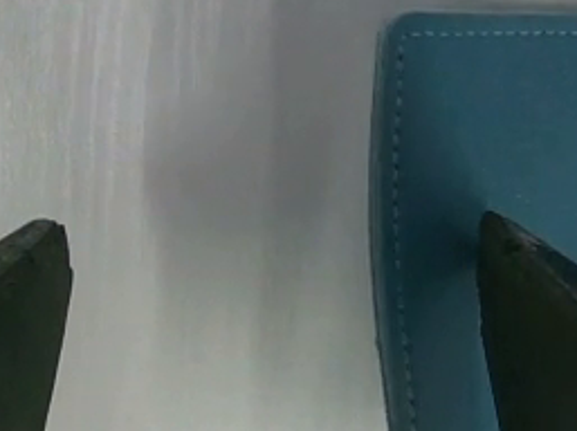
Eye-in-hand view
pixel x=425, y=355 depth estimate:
6 in.
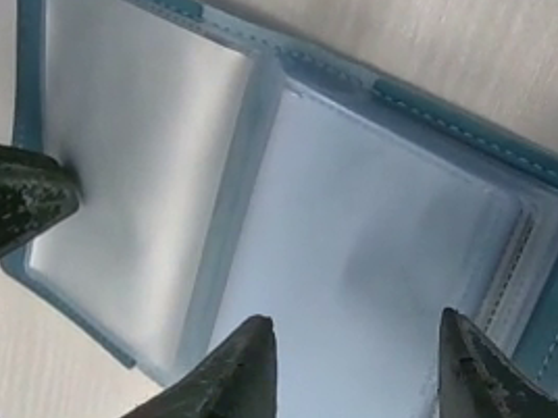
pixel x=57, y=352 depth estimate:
10 in.
